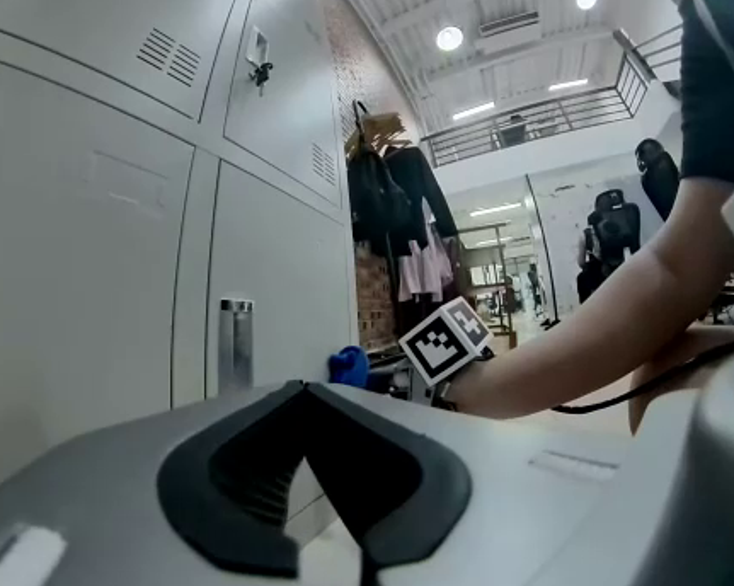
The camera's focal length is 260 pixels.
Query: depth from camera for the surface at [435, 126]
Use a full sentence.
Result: Looking through the camera, the surface at [435, 126] is about 3515 mm away.
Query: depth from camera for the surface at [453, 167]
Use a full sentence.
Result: Looking through the camera, the surface at [453, 167] is about 3179 mm away.
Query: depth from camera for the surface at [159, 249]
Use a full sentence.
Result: Looking through the camera, the surface at [159, 249] is about 156 mm away.
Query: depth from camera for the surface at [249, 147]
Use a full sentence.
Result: Looking through the camera, the surface at [249, 147] is about 252 mm away.
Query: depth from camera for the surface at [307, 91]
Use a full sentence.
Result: Looking through the camera, the surface at [307, 91] is about 393 mm away.
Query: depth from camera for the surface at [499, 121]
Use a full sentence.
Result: Looking through the camera, the surface at [499, 121] is about 3180 mm away.
